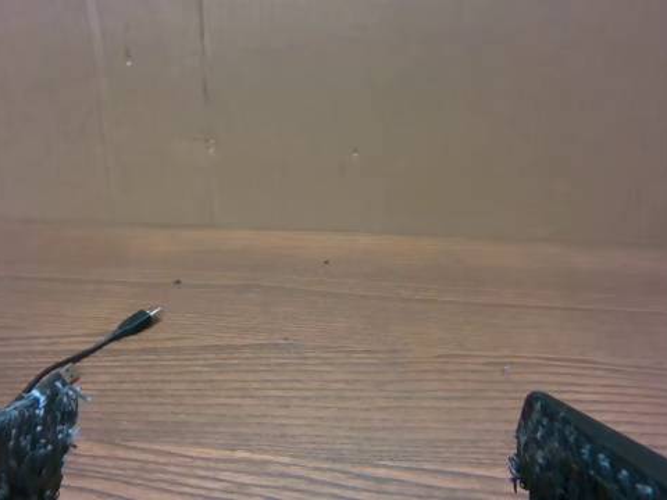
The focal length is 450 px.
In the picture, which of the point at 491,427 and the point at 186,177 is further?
the point at 186,177

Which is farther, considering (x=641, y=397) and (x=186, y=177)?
(x=186, y=177)

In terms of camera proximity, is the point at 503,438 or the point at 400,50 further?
the point at 400,50

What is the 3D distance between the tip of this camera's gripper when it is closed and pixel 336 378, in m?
0.28

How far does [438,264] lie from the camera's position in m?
0.56

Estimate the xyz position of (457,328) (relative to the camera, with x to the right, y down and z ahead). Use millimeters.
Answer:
(117, 74, 438)

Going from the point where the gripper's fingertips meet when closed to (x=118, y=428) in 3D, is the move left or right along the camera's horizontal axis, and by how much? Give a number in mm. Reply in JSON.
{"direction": "left", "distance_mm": 146}

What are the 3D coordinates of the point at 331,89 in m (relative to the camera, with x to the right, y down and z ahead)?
(-0.004, -0.200, 0.562)

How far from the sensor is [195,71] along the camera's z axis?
55.5 centimetres

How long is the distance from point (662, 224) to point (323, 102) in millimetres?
482

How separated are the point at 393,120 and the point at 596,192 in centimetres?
28.5

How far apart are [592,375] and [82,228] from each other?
63.0 centimetres

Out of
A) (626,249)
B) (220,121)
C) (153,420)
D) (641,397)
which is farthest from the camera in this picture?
(626,249)

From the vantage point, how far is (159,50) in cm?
54.5

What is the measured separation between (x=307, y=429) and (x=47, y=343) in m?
0.25

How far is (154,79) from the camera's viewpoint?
1.833 ft

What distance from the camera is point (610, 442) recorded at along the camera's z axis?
74mm

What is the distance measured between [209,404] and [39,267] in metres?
0.33

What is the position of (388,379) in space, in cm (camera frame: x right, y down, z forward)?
(4.4, 10.5, 36.9)

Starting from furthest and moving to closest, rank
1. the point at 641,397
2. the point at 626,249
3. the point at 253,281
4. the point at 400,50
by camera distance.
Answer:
the point at 626,249 → the point at 400,50 → the point at 253,281 → the point at 641,397

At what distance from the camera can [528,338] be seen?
429 millimetres

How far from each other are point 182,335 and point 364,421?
0.19 m

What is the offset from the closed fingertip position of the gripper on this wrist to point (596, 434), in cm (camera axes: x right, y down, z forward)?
(5.0, -0.4, -1.8)

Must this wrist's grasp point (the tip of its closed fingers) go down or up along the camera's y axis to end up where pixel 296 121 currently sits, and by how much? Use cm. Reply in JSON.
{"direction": "up", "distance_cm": 20.0}

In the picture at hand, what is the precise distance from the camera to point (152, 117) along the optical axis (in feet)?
1.90

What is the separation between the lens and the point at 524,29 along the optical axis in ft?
1.74

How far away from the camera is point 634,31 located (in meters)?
0.53
